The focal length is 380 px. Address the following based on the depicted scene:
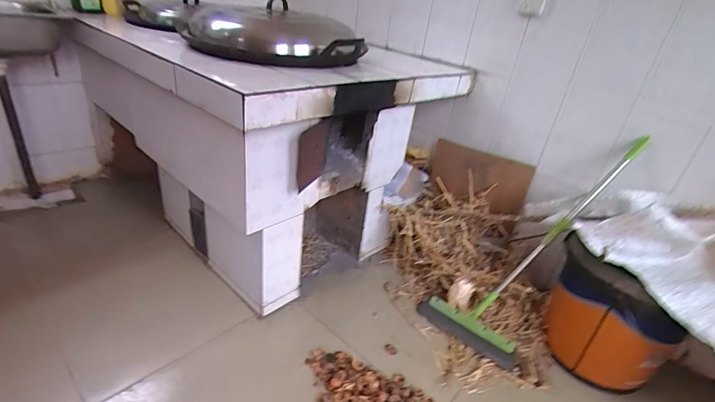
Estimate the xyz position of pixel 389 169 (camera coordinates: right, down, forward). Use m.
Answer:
(0.132, -0.130, 1.580)

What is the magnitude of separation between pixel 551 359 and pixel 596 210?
51.4 centimetres

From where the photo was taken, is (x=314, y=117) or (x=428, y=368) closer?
(x=314, y=117)

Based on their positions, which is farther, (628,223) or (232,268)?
(232,268)

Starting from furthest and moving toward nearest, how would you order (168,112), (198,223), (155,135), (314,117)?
(198,223)
(155,135)
(168,112)
(314,117)

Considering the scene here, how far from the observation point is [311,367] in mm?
1102

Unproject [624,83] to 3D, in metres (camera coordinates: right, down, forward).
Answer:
(0.901, -0.394, 1.281)

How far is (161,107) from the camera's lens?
1.10 meters

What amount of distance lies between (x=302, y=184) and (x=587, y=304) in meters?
0.91

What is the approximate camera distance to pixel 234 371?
3.527 ft

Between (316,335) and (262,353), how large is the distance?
17.2cm

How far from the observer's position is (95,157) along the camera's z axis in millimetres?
1869

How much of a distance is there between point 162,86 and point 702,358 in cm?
189.0

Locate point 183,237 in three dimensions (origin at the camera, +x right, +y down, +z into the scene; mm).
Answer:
(-720, 151, 1576)

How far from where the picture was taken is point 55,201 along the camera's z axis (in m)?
1.79

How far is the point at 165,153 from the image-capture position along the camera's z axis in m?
1.21

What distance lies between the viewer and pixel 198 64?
42.44 inches

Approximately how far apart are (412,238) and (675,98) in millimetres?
942

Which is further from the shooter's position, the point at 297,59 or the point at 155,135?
the point at 155,135

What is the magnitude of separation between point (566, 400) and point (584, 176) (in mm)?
773

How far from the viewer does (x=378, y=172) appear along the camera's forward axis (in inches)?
59.40

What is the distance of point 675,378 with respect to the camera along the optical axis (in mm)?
1240

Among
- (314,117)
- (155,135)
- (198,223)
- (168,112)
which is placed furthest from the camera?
(198,223)
